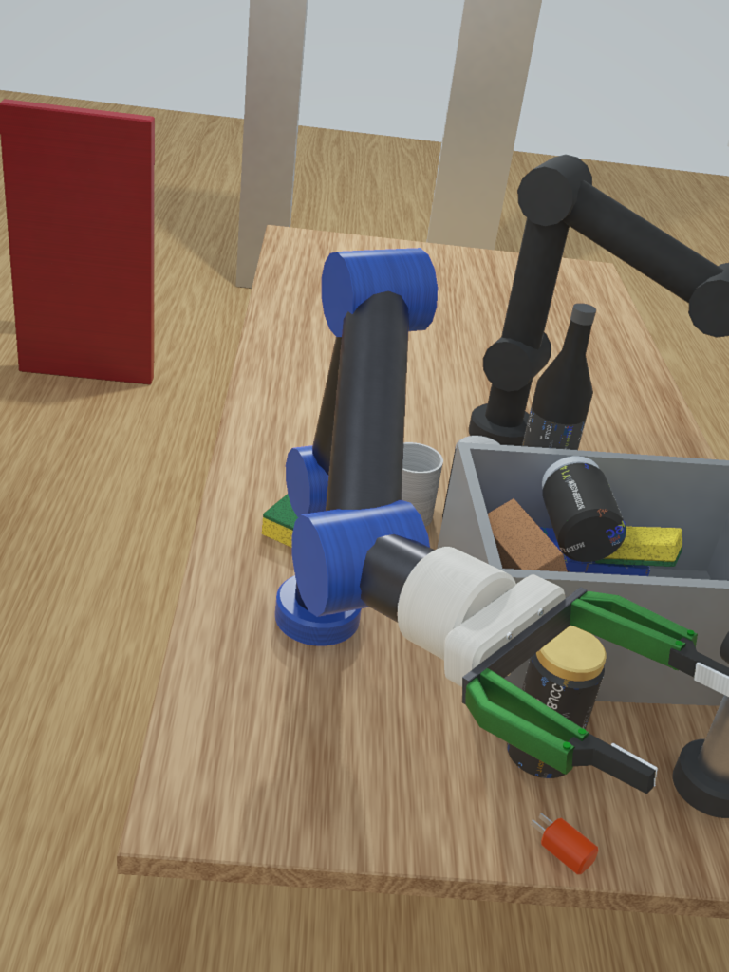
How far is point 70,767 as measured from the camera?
1769 mm

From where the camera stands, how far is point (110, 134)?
2.52 metres

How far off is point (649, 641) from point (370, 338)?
1.148 ft

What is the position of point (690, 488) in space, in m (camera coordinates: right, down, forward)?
(0.413, 0.003, 1.308)

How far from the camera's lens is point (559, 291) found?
2166 mm

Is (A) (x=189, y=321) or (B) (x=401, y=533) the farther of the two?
(A) (x=189, y=321)

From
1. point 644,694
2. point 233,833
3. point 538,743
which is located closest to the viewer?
point 538,743

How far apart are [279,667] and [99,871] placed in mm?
689

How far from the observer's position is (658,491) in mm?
1308

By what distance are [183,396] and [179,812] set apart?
6.573ft

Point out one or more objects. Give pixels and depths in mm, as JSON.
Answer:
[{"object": "jar", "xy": [582, 510], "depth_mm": 1146}]

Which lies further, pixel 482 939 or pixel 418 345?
pixel 418 345

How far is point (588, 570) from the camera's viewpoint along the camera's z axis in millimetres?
1243

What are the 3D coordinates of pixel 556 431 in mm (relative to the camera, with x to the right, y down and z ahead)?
(257, -73, 1381)

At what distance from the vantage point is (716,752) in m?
1.02

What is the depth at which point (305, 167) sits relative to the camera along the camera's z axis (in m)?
4.74

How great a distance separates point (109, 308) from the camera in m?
2.77

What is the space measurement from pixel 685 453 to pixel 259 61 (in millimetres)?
2089
